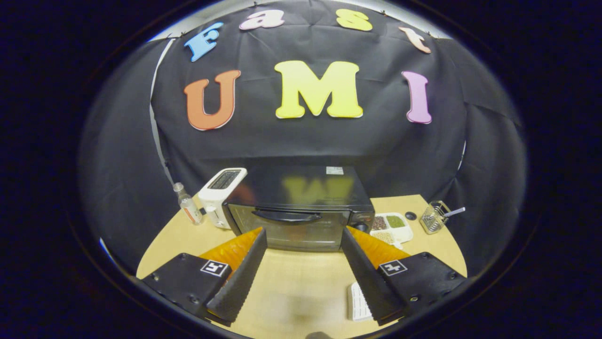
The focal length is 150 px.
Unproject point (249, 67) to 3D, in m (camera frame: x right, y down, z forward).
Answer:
(-0.242, -0.519, 0.462)

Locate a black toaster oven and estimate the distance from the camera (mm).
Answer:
(301, 207), 288 mm

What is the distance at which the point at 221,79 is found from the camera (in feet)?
1.553

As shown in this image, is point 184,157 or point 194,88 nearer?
point 194,88

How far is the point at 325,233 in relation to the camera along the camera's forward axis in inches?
12.39

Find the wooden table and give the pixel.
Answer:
[291, 287]

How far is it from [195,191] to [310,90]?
2.728 feet

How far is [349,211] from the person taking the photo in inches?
10.77

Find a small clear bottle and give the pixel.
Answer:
(188,205)

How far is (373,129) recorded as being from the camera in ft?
1.861

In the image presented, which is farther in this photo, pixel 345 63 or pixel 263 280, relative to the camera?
pixel 345 63

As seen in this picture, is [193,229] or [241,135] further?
[241,135]

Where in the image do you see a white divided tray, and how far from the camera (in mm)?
(392, 227), 405 mm

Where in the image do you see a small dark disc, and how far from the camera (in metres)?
(410,215), 0.448 metres

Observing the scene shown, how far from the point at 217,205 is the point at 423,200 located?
808mm

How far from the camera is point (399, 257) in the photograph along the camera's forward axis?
7.4 cm

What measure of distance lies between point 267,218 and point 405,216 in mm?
491

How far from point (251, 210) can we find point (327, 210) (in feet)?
0.512

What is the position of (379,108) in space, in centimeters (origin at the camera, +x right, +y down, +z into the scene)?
(31.3, -30.4, 52.7)

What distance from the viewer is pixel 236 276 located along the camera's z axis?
0.062 meters

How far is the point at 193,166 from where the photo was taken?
0.631 meters

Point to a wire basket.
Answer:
(434, 217)

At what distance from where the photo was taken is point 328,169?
461 mm
